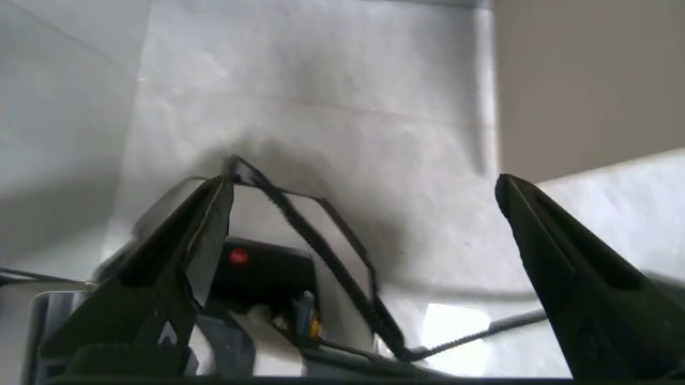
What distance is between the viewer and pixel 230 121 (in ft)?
2.907

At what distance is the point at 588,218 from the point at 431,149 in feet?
1.156

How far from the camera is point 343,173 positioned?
2.710 feet

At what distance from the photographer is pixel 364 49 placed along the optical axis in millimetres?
830

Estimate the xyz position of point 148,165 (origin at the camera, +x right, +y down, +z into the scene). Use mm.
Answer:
(-514, -72, 922)

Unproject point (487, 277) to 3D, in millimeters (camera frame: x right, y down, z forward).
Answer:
(317, 186, 756)

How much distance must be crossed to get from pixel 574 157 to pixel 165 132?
907 millimetres

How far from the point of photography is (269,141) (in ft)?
2.852

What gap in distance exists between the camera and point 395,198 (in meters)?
0.803

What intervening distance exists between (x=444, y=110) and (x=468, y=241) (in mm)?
300

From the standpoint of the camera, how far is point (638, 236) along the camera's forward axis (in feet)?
2.355

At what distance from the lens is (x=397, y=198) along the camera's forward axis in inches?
31.62

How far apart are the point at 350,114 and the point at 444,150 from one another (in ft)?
0.767

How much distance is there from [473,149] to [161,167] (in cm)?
78.7

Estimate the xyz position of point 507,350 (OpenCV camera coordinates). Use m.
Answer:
(0.354, 0.337, 0.738)

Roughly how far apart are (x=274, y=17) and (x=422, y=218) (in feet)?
2.010

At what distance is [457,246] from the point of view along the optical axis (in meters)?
0.771

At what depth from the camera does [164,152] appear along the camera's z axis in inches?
35.96
